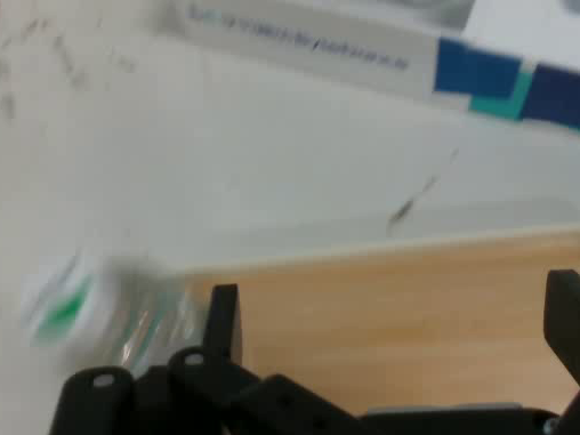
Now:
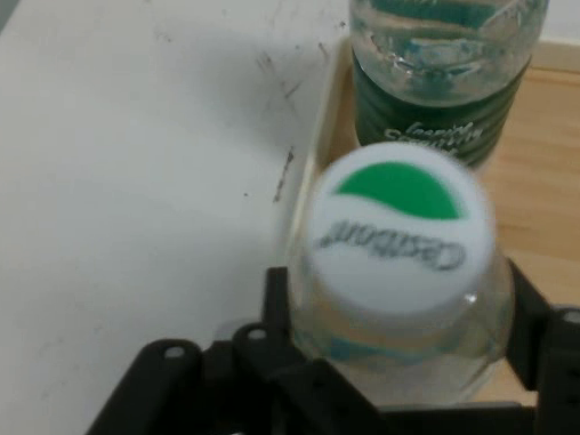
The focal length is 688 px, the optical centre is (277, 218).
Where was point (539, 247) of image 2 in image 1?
hidden
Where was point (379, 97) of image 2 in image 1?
hidden
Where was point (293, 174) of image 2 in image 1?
hidden
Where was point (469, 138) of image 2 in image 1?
hidden
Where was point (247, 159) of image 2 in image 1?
hidden
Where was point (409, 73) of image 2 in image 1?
hidden
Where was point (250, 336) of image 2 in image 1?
on the gripper
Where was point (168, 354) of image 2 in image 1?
on the gripper
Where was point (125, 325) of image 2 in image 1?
out of view
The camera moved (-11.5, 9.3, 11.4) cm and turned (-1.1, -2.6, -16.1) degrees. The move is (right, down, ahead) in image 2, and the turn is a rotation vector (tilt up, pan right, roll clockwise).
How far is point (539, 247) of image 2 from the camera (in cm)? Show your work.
In image 1: hidden, so can't triangulate
Depth ≈ 28.8 cm
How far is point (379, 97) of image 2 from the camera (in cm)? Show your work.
In image 1: hidden, so can't triangulate
Depth ≈ 23.5 cm
